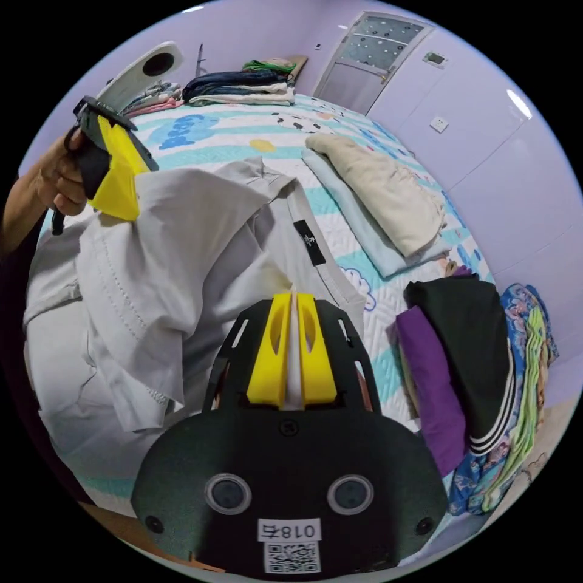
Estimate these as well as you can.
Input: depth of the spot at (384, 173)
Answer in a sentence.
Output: Measured from the camera, the spot at (384, 173) is 0.237 metres away.
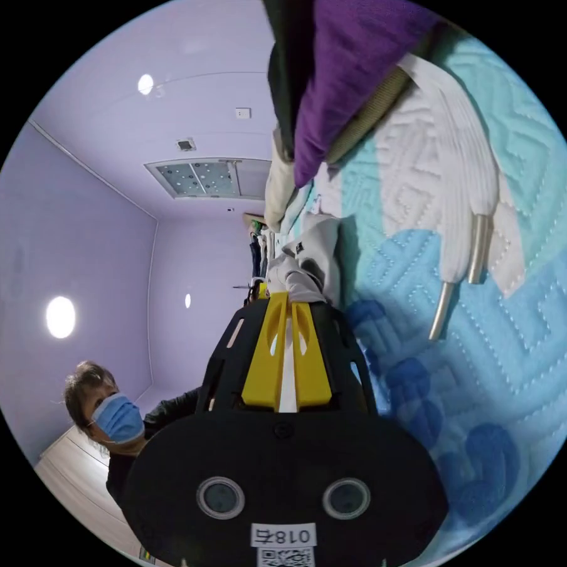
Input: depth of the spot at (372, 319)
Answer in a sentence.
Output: Measured from the camera, the spot at (372, 319) is 0.120 metres away.
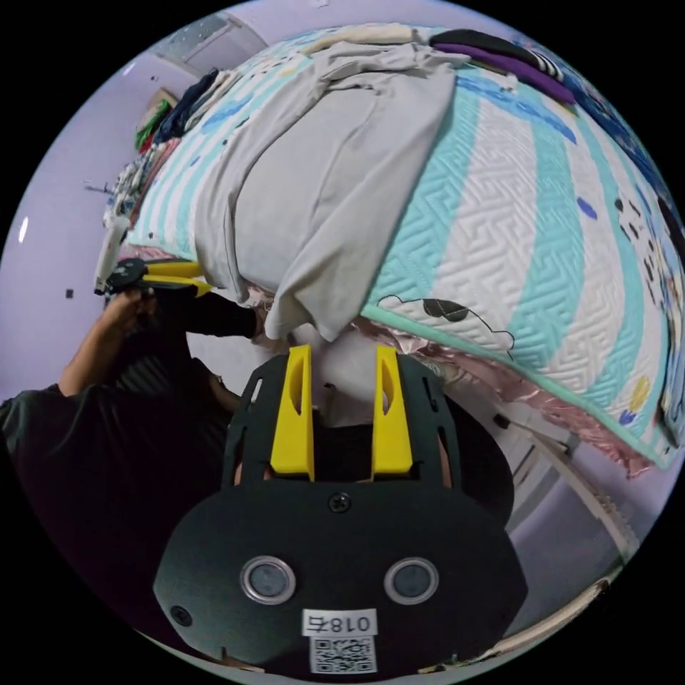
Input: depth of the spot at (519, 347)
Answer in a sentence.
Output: Measured from the camera, the spot at (519, 347) is 0.158 metres away.
